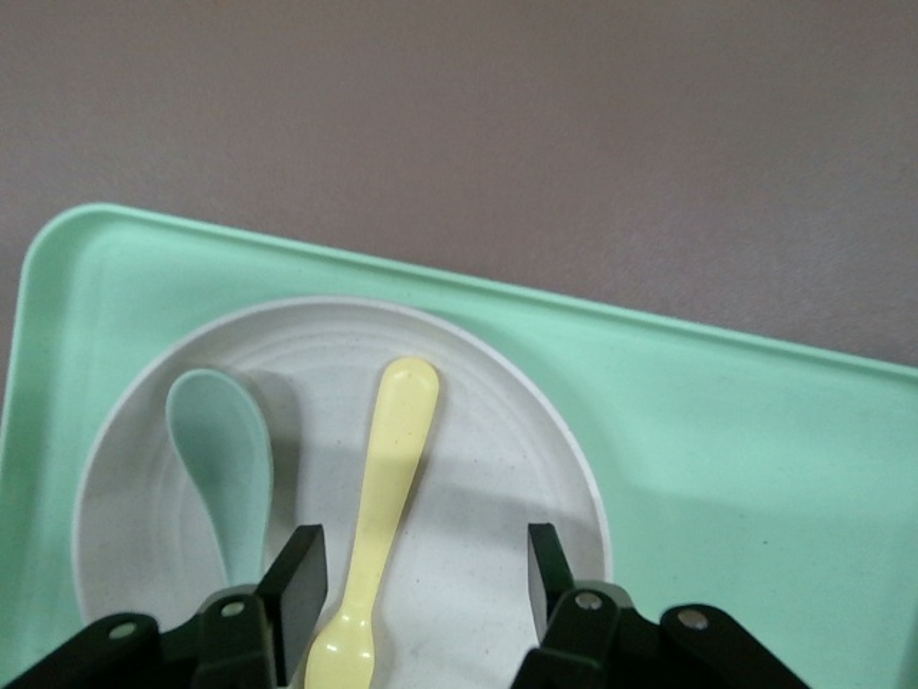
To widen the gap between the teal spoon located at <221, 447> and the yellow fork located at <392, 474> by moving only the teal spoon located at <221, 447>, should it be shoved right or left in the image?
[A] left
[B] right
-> [A] left
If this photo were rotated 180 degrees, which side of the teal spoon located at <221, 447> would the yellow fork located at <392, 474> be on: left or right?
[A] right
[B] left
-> [B] left
